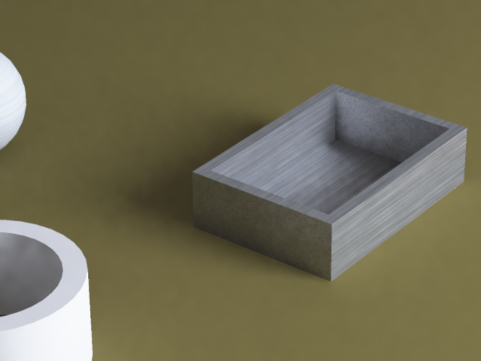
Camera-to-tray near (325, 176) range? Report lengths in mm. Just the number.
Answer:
1021
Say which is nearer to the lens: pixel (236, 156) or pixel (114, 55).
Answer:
pixel (236, 156)
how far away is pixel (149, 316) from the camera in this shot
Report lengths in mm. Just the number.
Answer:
907
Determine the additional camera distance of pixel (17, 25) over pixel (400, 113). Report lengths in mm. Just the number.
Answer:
185
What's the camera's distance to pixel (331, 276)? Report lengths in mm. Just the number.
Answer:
931
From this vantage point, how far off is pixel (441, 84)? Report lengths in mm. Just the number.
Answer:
1126
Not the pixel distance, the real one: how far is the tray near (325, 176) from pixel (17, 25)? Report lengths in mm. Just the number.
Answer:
286
